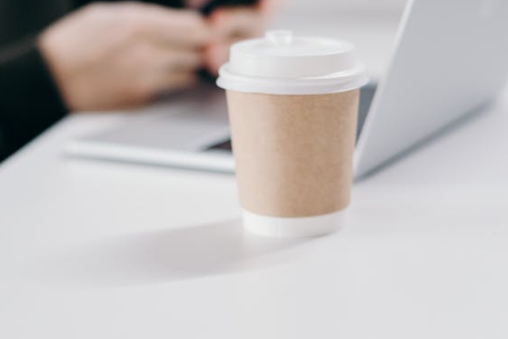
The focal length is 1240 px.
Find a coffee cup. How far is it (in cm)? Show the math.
Position in the image: (292, 131)
Endpoints: (288, 31), (295, 236)
Apparent span = sqrt((295 - 288)^2 + (236 - 31)^2) = 205 px
True span ≈ 11.4 cm
Distance from the camera = focal length * true span / apparent span = 1240 * 11.4 / 205 = 69.0 cm
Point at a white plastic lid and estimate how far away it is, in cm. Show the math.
Position in the image: (292, 64)
Endpoints: (223, 66), (364, 68)
Apparent span = sqrt((364 - 223)^2 + (68 - 66)^2) = 141 px
True span ≈ 7.8 cm
Distance from the camera = focal length * true span / apparent span = 1240 * 7.8 / 141 = 68.6 cm
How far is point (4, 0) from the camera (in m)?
1.339
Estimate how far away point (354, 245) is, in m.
0.693
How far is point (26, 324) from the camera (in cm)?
62.3
